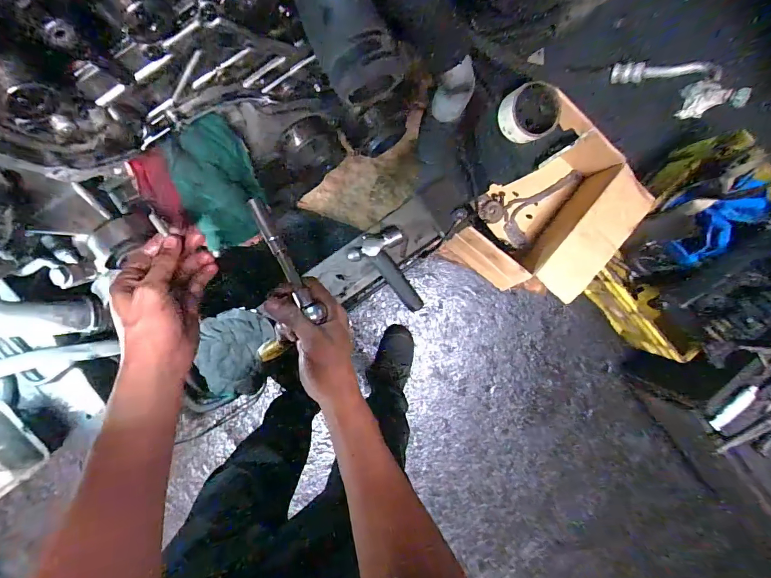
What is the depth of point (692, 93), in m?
0.448
